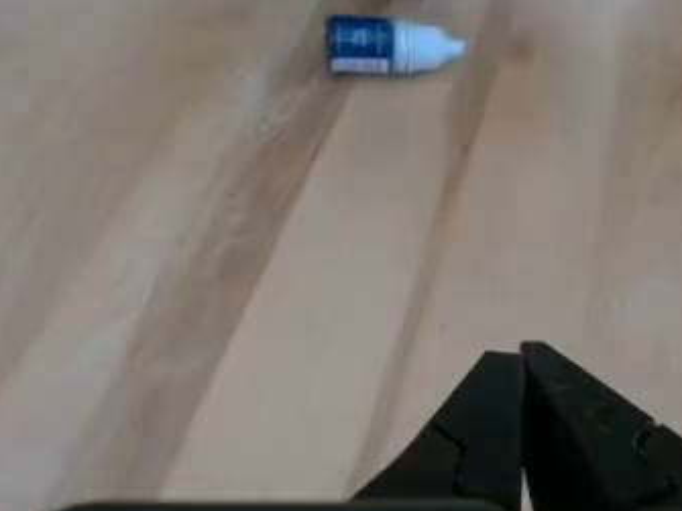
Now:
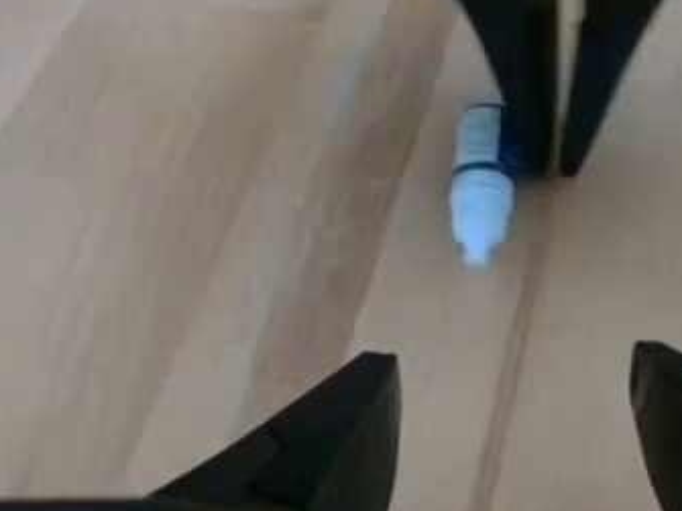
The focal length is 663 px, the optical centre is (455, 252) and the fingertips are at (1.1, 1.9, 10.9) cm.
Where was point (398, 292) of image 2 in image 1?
[294, 279]
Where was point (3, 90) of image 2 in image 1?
out of view
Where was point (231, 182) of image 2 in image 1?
[125, 162]
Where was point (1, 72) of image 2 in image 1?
out of view
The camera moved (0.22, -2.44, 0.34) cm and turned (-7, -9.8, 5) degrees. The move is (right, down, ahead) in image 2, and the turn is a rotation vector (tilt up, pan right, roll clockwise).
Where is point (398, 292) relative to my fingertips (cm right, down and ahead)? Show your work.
In image 1: (294, 279)
Lens distortion: small
Corrected for the turn = (294, 279) rotated by (7, 9.8, -5) degrees = (410, 207)
Shift in y = 207 - 292 = -85 px
Pixels from centre = 207 - 252 = -45 px
Depth = (focal length · move down - pixels from centre · move ahead) / shift = (663 · (-2.44) - (-45) · 0.34) / (-85) = (-1617.72 - (-15.3)) / (-85) = -1602.42 / (-85) = 18.9 cm
Right of the camera = (x - centre x) · depth / focal length = (398 - 455) · 18.9 / 663 = -1.6 cm
Down from the camera = (y - centre y) · depth / focal length = (292 - 252) · 18.9 / 663 = 1.1 cm
Offset = (right, down, depth) - fingertips = (-1.6, 1.1, 18.9) - (1.1, 1.9, 10.9) = (-2.7, -0.8, 8.0) cm
Is that point where the fingertips would close? no
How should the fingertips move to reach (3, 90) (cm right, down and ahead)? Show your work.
In image 1: out of view, so can't triangulate
Estimated depth ≈ 23.7 cm
Right of the camera ≈ -16.4 cm
Down from the camera ≈ -5.9 cm
Offset = (right, down, depth) - fingertips = (-16.4, -5.9, 23.7) - (1.1, 1.9, 10.9) = (-17.5, -7.8, 12.8) cm
Is that point where the fingertips would close? no
